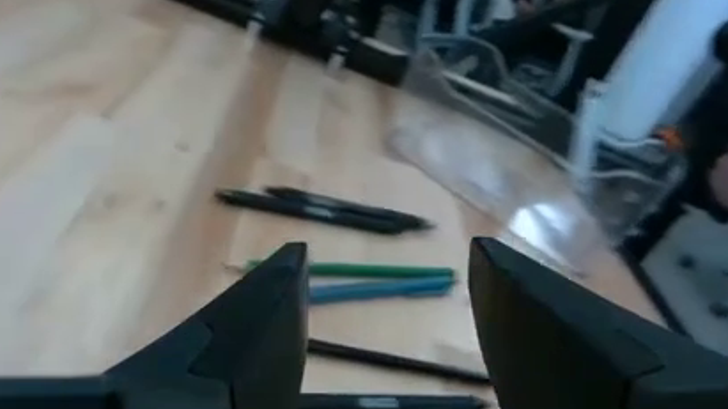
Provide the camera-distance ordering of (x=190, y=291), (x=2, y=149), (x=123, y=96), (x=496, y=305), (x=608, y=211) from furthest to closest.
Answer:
1. (x=608, y=211)
2. (x=123, y=96)
3. (x=2, y=149)
4. (x=190, y=291)
5. (x=496, y=305)

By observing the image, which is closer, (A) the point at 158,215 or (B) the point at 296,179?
(A) the point at 158,215

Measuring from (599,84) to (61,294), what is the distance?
2.240 ft

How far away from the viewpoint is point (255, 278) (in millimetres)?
86

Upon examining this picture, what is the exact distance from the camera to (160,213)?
1.132 ft

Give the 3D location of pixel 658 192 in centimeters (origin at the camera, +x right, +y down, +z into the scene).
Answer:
(24.0, -1.1, 48.2)

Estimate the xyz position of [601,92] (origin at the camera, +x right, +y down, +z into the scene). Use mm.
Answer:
(305, -145, 746)

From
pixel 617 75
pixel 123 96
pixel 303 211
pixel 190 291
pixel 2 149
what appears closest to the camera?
pixel 190 291

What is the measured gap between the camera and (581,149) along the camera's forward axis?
0.718 metres

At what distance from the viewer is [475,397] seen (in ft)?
1.077

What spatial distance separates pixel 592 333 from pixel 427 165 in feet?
1.627

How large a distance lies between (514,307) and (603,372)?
22mm

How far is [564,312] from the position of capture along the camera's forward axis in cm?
7.6

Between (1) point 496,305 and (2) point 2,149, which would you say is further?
(2) point 2,149

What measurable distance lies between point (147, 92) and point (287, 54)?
0.843ft

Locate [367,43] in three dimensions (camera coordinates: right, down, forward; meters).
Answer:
(0.004, -0.216, 0.758)

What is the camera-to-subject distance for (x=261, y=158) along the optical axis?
453 mm

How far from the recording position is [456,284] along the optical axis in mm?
418

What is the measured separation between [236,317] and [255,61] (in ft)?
1.910

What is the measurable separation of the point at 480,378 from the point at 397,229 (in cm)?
13.5

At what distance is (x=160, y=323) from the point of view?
0.281 metres

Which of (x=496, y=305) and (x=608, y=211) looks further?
(x=608, y=211)

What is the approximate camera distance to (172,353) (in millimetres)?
64
